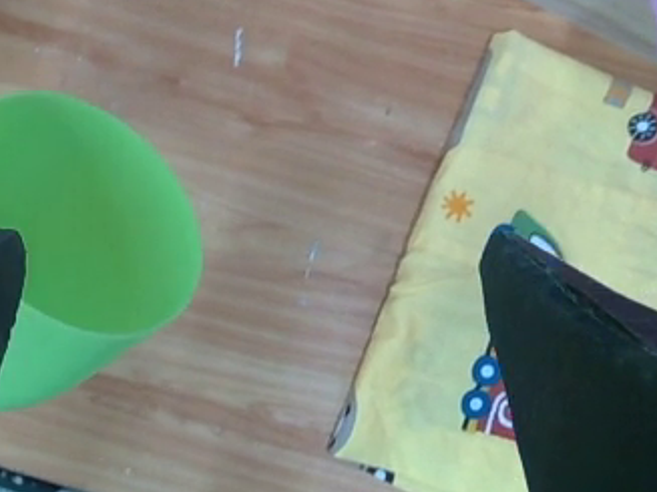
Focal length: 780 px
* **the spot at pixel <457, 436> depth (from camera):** 49.7cm
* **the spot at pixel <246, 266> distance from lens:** 50.0cm
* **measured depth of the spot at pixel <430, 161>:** 51.3cm
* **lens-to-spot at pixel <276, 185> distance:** 50.4cm
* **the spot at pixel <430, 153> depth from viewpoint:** 51.4cm
